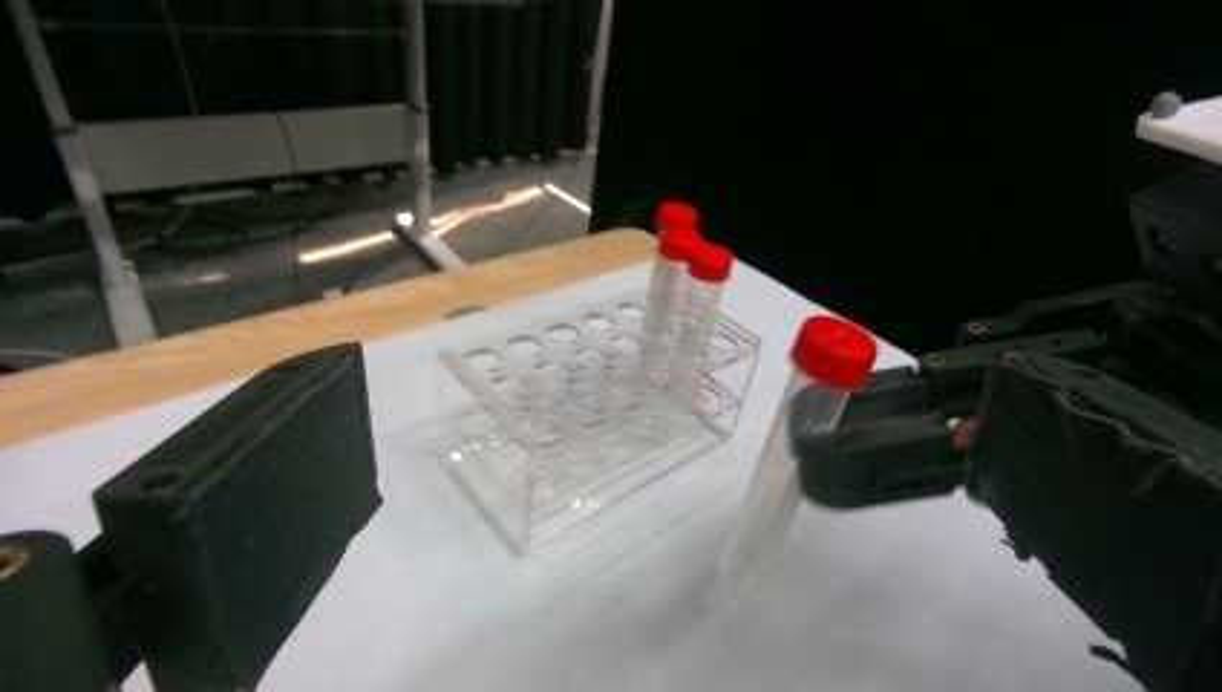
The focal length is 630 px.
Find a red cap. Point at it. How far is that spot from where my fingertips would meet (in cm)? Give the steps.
Where the fingertips would meet: at (664, 389), depth ≈ 11.4 cm
Red cap: at (834, 353), depth ≈ 15.9 cm
Forward = object depth - fingertip depth = 15.9 - 11.4 = 4.5 cm
Right of the fingertips ≈ 4.7 cm
Down from the fingertips ≈ -0.6 cm
Total distance = √(forward² + right² + down²) = √(4.5² + 4.7² + (-0.6)²) = 6.5 cm
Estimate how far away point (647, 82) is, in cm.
140.4
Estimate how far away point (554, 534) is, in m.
0.309
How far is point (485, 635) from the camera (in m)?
0.262
